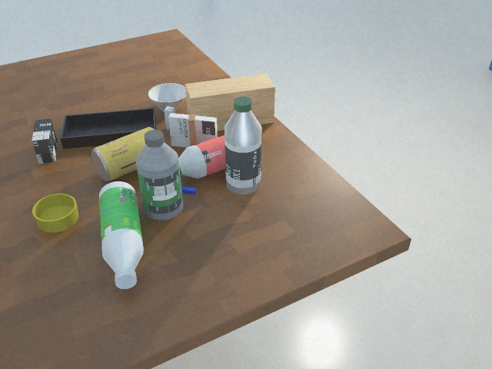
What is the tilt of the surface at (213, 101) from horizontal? 90 degrees
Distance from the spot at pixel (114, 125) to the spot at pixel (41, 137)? 17.0cm
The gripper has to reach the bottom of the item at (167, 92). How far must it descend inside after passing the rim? 3.2cm
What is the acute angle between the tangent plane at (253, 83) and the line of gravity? 90 degrees
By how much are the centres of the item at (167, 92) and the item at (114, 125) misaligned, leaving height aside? 15.0cm
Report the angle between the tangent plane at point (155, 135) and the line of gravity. 89 degrees
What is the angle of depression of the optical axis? 39 degrees
